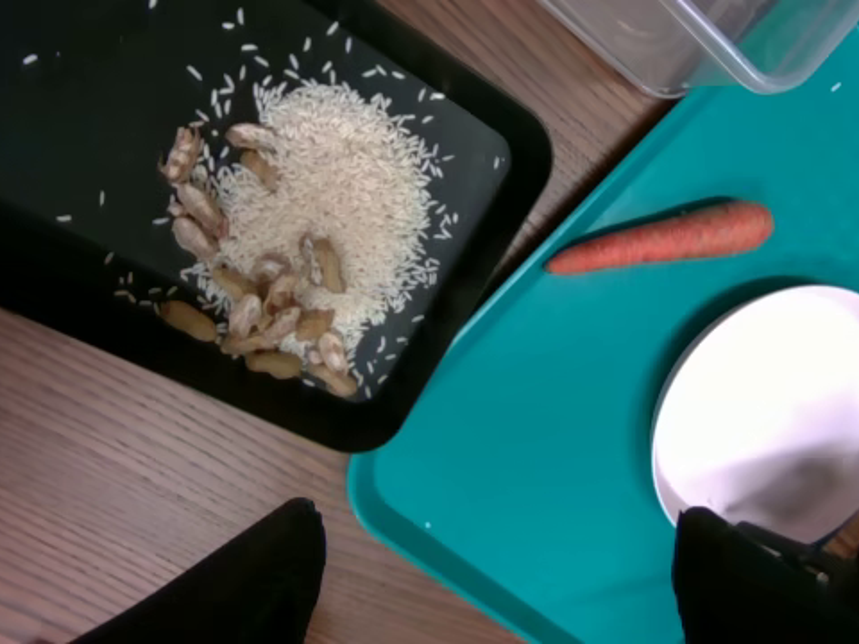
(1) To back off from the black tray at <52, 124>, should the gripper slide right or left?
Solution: right
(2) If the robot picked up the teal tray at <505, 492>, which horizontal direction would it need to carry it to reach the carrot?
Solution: right
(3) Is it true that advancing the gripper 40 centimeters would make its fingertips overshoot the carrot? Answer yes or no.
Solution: yes
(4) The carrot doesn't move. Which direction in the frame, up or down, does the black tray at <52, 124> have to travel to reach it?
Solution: down
